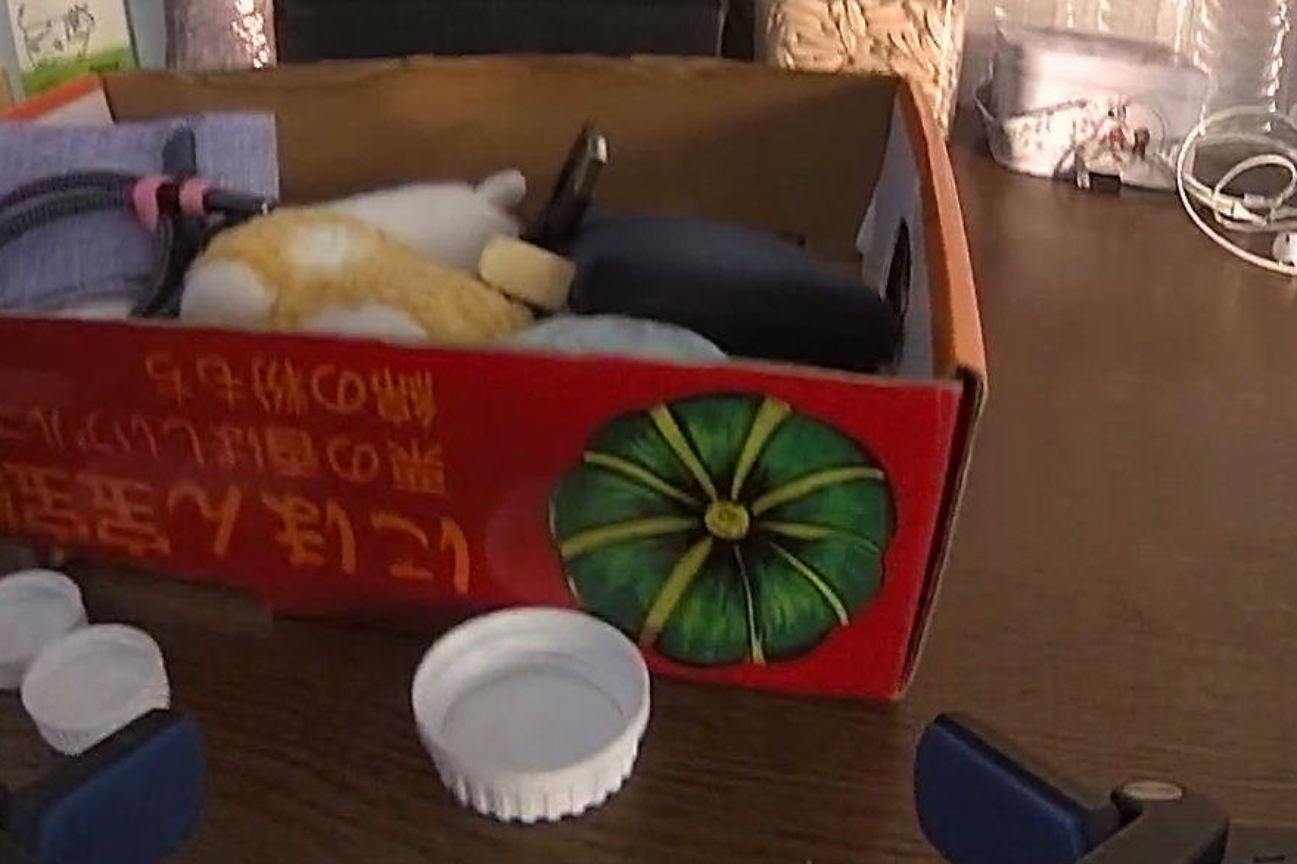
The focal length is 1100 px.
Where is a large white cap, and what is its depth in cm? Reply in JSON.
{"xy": [532, 712], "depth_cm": 18.4}
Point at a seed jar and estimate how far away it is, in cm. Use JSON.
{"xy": [857, 19], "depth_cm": 48.7}
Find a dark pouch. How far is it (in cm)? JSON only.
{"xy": [739, 285], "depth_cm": 22.3}
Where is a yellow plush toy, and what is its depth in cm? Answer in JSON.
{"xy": [326, 270], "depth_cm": 25.0}
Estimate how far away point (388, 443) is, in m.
0.191
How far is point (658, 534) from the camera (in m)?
0.189
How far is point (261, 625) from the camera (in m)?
0.225
